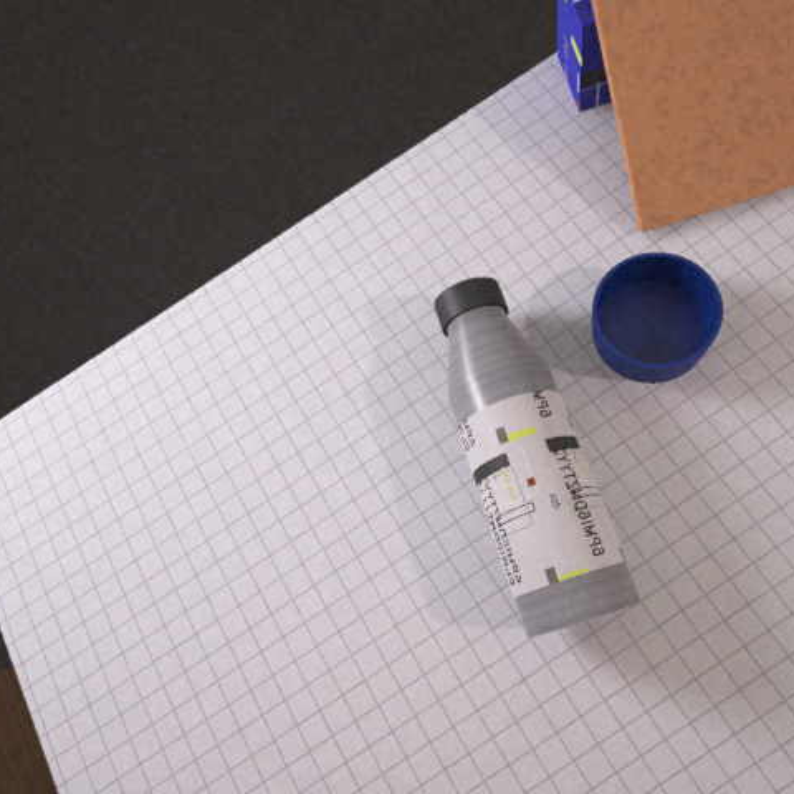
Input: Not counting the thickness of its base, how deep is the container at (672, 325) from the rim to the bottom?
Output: 2.0 cm
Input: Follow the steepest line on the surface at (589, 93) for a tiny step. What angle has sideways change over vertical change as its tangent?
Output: 0°
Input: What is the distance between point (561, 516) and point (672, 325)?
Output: 10.9 cm
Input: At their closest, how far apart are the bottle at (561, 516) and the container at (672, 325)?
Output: 2.4 cm
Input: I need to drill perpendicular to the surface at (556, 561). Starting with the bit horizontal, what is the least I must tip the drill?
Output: 83°
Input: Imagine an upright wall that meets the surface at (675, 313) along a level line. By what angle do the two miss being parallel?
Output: 90°
